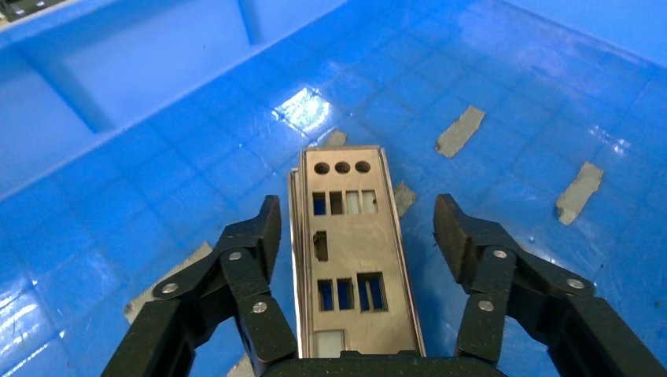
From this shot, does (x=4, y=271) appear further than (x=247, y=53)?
No

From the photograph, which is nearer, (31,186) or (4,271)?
(4,271)

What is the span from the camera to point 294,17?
0.810 feet

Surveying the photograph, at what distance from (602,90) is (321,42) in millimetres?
187

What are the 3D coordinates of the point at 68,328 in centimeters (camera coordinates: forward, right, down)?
(14.4, -11.3, 5.8)

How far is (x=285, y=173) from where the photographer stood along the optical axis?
18.5cm

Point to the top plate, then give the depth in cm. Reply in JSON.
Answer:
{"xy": [350, 259], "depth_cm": 15.2}

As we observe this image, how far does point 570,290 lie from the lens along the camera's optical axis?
96 millimetres

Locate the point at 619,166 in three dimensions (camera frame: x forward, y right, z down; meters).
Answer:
(0.183, 0.154, -0.014)

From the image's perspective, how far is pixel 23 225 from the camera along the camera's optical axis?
0.562ft

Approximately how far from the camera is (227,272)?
4.09 inches

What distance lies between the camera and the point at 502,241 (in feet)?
0.40

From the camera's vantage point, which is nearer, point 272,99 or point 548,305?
point 548,305

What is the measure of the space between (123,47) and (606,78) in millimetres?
292

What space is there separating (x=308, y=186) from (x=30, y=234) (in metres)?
0.14

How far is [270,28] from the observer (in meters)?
0.24

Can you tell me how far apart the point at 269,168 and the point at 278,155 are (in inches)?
0.40

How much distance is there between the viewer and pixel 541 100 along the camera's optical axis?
8.30 inches
